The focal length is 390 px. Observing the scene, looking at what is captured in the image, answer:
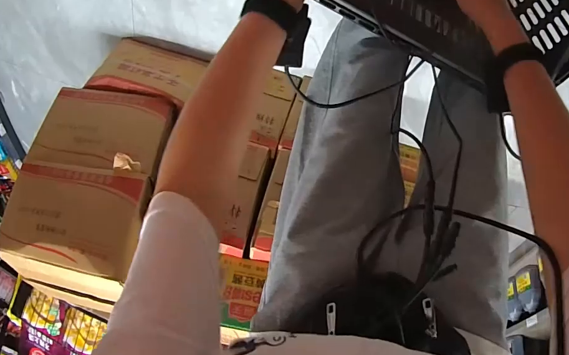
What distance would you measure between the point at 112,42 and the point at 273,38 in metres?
1.108

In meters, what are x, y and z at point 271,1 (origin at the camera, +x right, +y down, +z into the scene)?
(-0.018, -0.159, 0.328)

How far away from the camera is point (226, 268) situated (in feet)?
2.717

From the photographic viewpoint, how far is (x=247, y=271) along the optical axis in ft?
2.678

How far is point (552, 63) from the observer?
48.1 cm

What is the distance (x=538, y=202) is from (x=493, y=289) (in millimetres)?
204

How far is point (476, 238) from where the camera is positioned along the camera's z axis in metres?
0.453

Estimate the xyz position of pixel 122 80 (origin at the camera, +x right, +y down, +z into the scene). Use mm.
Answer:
(-515, -271, 1088)

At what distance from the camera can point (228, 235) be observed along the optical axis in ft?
2.733

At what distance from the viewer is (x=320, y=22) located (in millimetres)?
1017

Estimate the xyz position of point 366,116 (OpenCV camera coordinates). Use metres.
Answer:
(0.126, -0.094, 0.577)

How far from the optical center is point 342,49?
2.289ft

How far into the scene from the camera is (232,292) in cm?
79.6

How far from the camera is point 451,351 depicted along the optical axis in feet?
1.075

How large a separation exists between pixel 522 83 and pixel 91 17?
1310 millimetres
